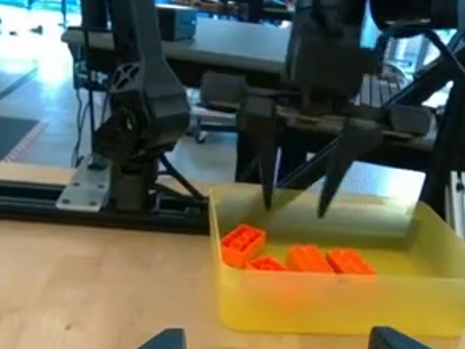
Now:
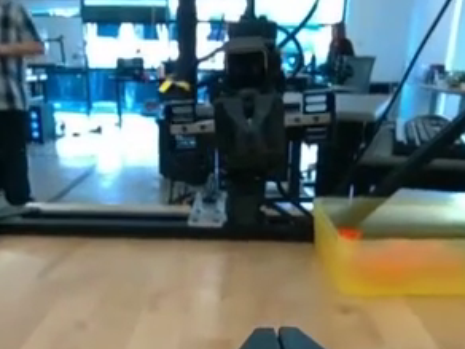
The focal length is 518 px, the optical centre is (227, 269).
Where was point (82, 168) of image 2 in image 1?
[17, 74]
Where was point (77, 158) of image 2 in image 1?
[12, 62]
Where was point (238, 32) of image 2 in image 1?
out of view
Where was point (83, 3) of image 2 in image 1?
out of view
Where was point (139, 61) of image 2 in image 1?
out of view
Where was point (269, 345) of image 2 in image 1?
on the gripper
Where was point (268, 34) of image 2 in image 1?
out of view
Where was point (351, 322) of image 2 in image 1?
out of view
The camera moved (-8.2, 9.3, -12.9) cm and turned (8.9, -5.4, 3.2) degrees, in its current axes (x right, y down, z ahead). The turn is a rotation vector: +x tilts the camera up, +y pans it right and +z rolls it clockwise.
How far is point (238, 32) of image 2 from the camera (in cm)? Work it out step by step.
In image 1: out of view, so can't triangulate
Estimated depth ≈ 57.3 cm
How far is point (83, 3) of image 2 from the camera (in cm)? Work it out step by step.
In image 1: out of view, so can't triangulate
Estimated depth ≈ 437.0 cm
